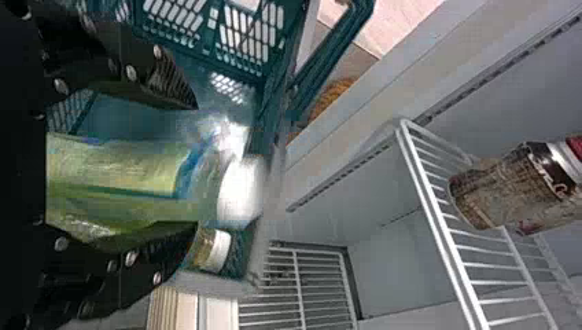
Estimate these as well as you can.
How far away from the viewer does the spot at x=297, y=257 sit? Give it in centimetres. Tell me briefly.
From the lens, the spot at x=297, y=257 is about 76.1 centimetres away.
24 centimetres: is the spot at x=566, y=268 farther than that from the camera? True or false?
True.
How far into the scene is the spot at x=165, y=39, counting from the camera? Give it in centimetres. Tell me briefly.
The range from the camera to the spot at x=165, y=39 is 31.0 centimetres.
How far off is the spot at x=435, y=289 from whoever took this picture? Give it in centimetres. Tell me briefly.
In camera coordinates, the spot at x=435, y=289 has a depth of 61.7 centimetres.
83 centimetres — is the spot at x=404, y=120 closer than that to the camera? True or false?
True.
